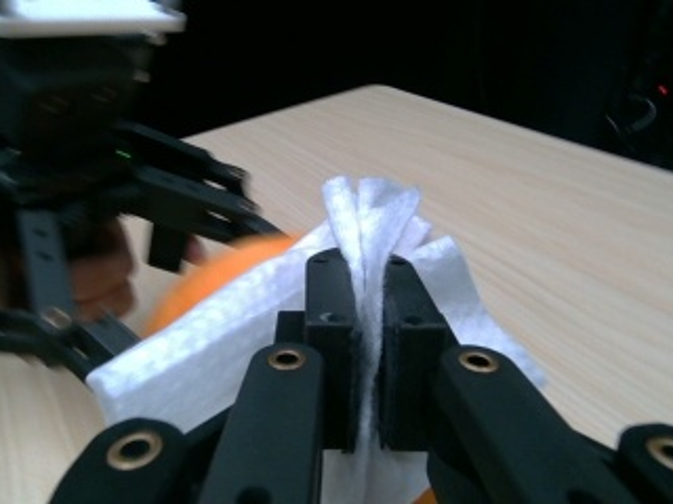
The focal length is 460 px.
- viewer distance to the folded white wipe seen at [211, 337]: 0.097 m.
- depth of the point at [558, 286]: 0.311 m.
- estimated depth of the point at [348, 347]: 0.075 m.
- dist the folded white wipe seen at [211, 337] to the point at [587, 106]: 1.688 m.
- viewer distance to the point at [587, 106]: 1.491 m.
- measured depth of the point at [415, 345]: 0.074 m.
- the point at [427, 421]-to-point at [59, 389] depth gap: 0.170 m.
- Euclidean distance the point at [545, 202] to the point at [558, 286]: 0.112 m.
